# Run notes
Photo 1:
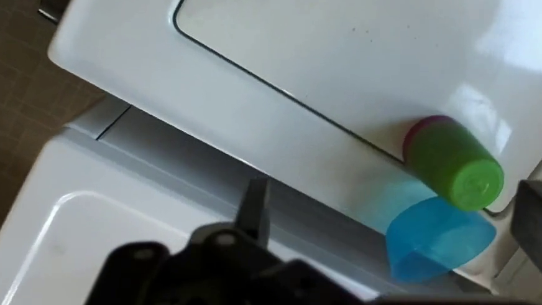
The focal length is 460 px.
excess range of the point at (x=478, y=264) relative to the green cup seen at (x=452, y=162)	13.8 centimeters
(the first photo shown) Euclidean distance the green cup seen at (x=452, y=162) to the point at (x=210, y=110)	24.2 centimeters
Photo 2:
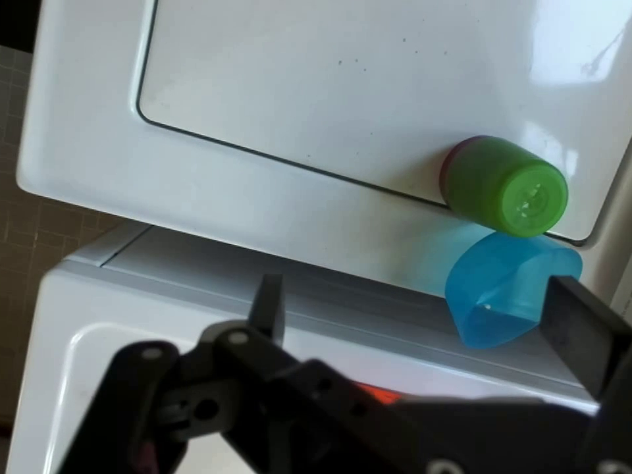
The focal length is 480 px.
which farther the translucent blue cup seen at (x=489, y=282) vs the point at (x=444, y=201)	the point at (x=444, y=201)
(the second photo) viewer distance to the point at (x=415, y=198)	44.4 centimeters
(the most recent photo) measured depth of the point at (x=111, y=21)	39.5 centimeters
